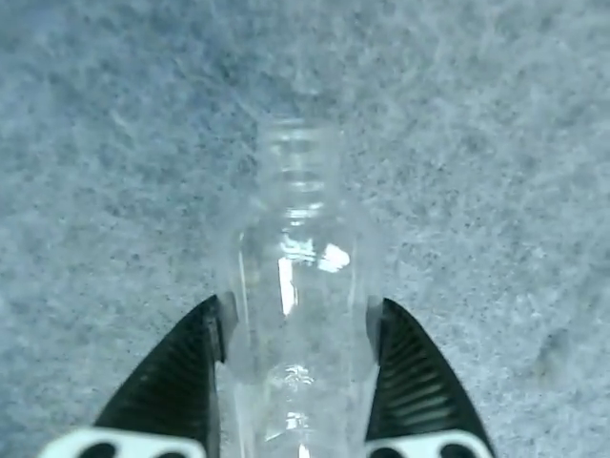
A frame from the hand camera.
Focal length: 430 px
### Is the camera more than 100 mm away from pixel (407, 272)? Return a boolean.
true

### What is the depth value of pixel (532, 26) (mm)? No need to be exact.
128 mm

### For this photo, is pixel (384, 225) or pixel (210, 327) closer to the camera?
pixel (210, 327)

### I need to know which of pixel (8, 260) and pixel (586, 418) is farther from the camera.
pixel (586, 418)

